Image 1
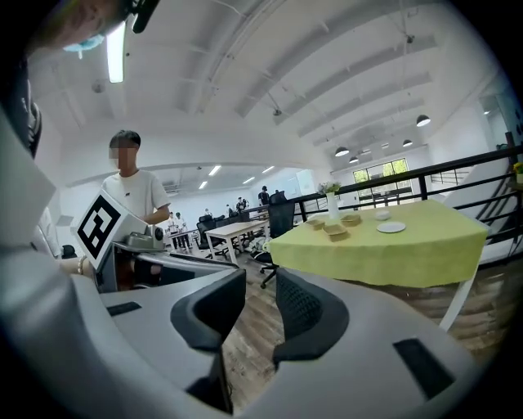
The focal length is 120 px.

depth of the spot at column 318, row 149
5.32 m
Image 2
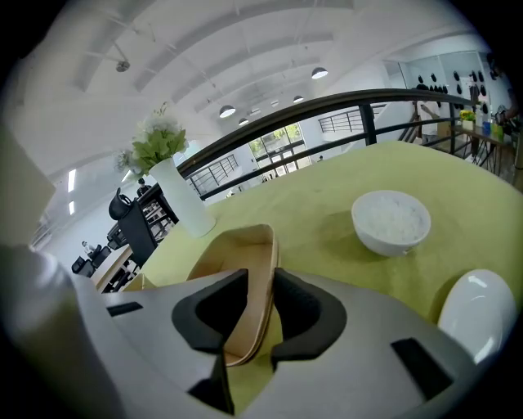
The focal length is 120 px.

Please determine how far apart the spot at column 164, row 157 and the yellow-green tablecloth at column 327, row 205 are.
0.40 m
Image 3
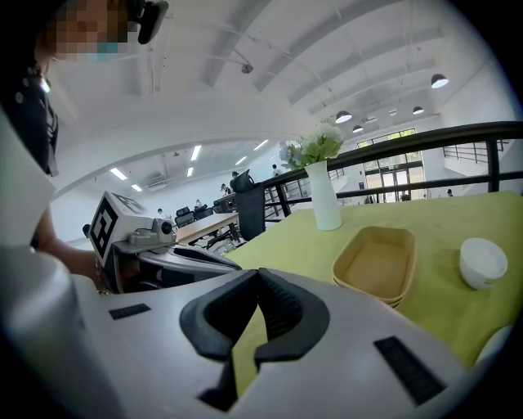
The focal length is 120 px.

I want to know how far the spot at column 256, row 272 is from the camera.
0.10 m
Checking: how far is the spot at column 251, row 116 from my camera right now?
2.70 m
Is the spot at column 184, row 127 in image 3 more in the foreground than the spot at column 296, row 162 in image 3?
No
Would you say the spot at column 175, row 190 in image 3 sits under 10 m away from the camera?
Yes
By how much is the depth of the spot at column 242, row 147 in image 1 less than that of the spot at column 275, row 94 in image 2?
0.98 m
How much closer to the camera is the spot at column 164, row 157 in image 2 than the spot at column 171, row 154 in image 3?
3.13 m
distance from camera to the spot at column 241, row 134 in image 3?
2.54 m
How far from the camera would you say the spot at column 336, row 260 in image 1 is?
0.53 m
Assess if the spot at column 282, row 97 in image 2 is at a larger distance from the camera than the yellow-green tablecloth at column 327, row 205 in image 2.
Yes
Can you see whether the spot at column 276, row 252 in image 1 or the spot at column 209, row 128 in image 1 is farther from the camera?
The spot at column 209, row 128 in image 1
